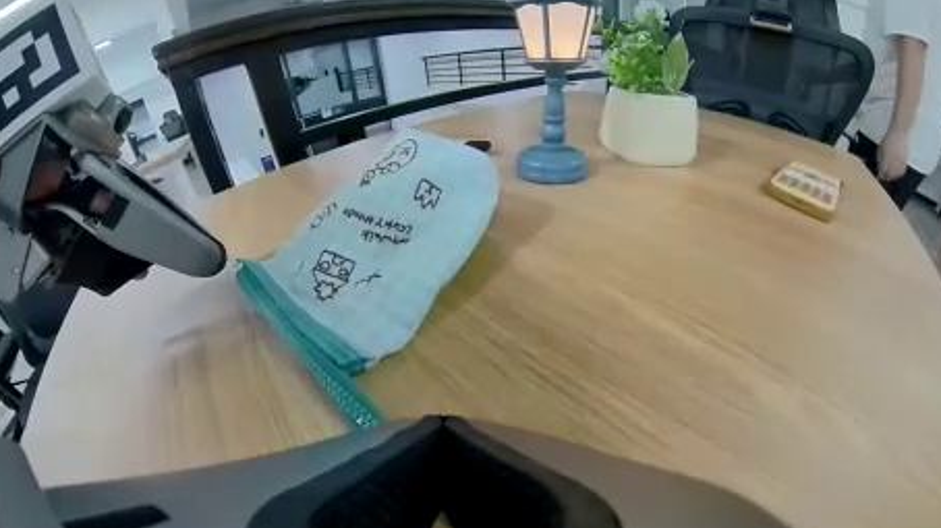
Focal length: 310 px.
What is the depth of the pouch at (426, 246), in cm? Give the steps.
Actual size ≈ 14.3 cm
Edge pixels: (299, 350), (498, 188)
Size in pixels = √((498 - 299)² + (350 - 188)²) = 257 px
Distance from the camera = focal length × actual size / size in pixels = 310 × 14.3 / 257 = 17.2 cm
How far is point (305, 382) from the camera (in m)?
0.14
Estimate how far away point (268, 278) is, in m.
0.19
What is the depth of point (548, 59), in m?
0.23
